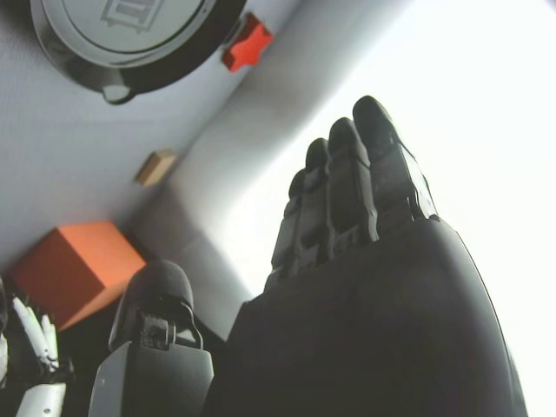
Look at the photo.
The z-distance from the camera to the spot at pixel (207, 288) is 21.8 in.
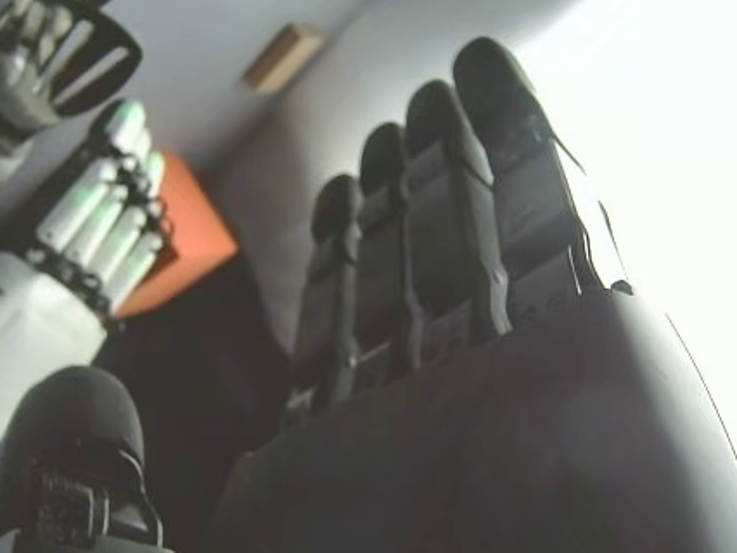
The z-distance from the camera to the spot at pixel (208, 196) is 23.4 in.
